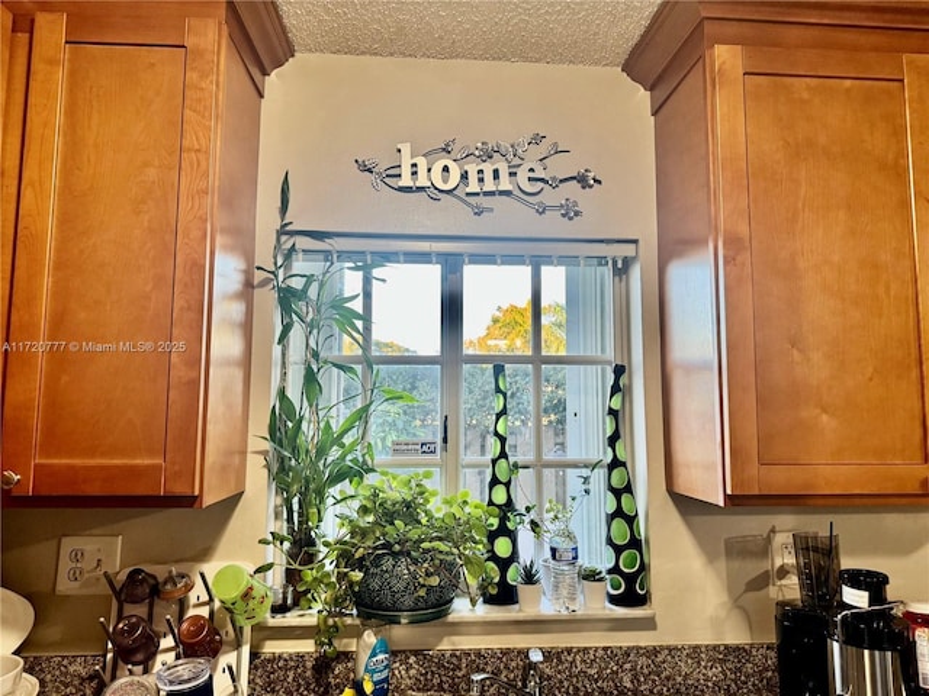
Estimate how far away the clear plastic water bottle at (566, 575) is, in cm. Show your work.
Edges: (563, 527), (567, 612)
Physical size: about 21.8 cm
Size in the image = sqrt((567 - 563)^2 + (612 - 527)^2) = 85 px
Focal length: about 520 px
Depth = focal length * physical size / size in the image = 520 * 21.8 / 85 = 133.4 cm
